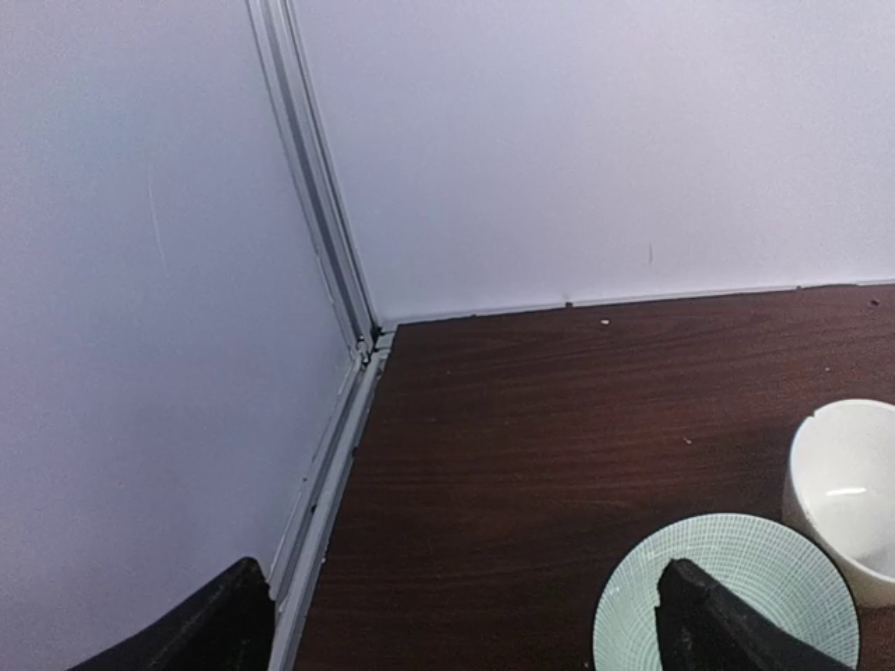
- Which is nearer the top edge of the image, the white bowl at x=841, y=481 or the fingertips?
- The white bowl at x=841, y=481.
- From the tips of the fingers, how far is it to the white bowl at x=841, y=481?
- 23.6 centimeters.
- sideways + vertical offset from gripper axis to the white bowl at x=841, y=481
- 21.0 centimeters right, 6.1 centimeters down.
